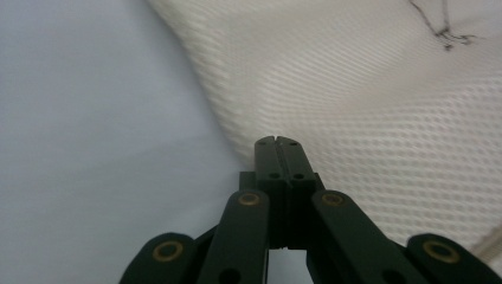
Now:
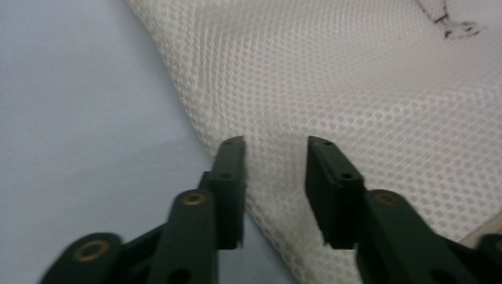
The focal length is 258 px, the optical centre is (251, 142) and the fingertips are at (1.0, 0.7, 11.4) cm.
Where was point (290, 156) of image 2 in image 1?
[319, 160]
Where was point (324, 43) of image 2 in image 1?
[340, 56]
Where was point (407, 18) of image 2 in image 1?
[411, 32]
